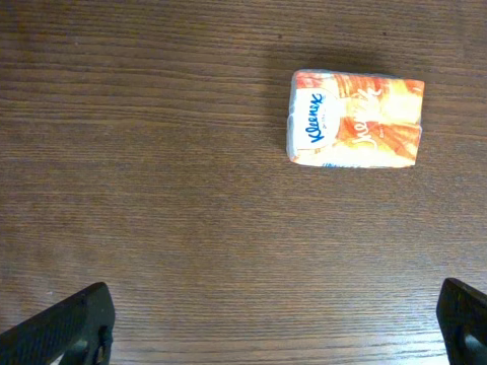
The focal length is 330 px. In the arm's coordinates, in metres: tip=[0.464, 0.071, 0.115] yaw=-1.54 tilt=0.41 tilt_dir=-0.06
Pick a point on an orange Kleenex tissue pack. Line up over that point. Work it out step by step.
Orange Kleenex tissue pack: at (354, 120)
Spot straight below the gripper: (268, 225)
Gap right in the picture ≈ 0.048 m
Gap up in the picture ≈ 0.065 m
Picture right, in the arm's axes = (cos(yaw), sin(yaw)) = (cos(-1.54), sin(-1.54)) = (0.031, -1.000)
Picture up, in the arm's axes = (-sin(yaw), cos(yaw)) = (1.000, 0.031)
Move = gap right × picture right + gap up × picture up = 0.048 × (0.031, -1.000) + 0.065 × (1.000, 0.031) = (0.066, -0.046) m
Goal = tip + move = (0.464, 0.071) + (0.066, -0.046) = (0.530, 0.025) m
Distance to move = √(0.066² + (-0.046)²) = 0.080 m
Already lined up (within 0.02 m)? 0.080 ≥ 0.02, so no
